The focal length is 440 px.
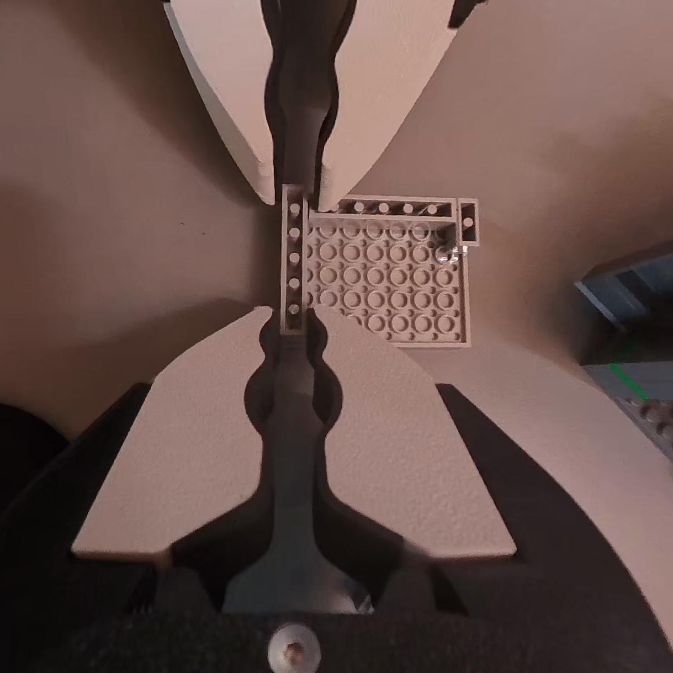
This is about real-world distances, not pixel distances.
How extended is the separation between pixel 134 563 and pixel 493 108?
0.601 feet

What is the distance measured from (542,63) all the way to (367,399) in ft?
0.527

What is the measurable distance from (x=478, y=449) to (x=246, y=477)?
42 mm

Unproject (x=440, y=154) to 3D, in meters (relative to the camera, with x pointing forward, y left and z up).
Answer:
(0.167, -0.036, 0.066)

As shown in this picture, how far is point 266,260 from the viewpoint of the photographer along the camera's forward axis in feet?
0.496

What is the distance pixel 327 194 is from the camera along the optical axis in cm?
13.2

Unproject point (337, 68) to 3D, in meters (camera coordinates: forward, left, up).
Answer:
(0.106, 0.001, 0.063)

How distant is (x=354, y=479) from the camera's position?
7.5 cm

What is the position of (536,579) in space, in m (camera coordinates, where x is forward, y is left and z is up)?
(0.063, -0.026, -0.033)

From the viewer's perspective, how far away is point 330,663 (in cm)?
4.9

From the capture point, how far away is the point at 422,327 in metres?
0.156

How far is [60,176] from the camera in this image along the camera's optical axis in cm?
14.0

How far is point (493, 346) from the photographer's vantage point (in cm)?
16.4

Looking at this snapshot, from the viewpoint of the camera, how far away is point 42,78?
0.465 ft

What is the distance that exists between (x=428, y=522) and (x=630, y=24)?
0.703ft

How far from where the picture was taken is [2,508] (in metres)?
0.112
